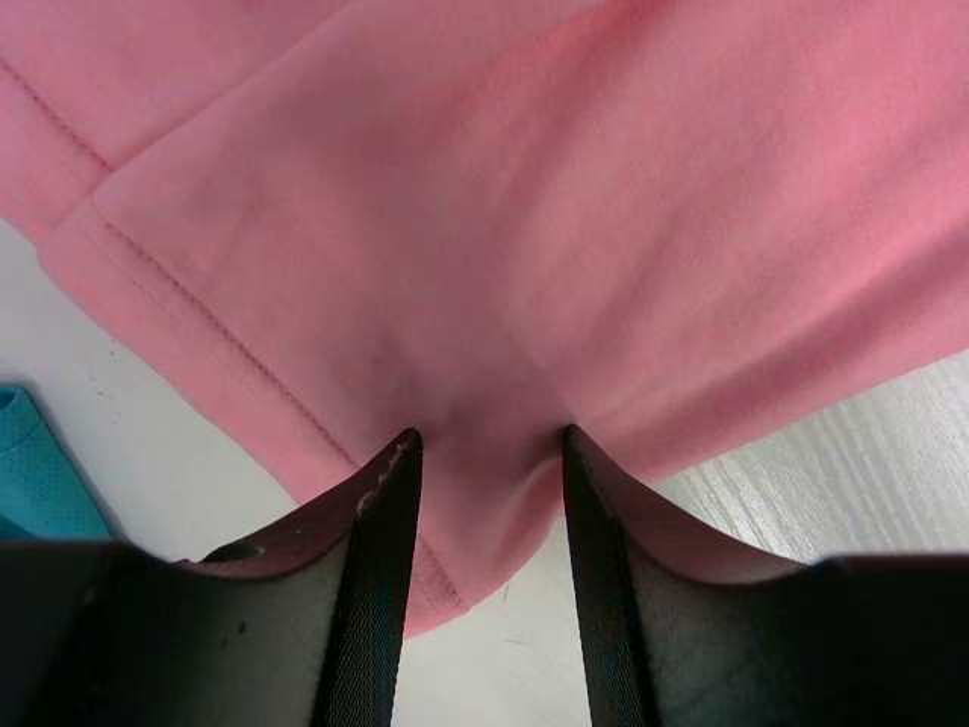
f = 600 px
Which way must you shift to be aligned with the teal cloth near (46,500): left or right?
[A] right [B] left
[B]
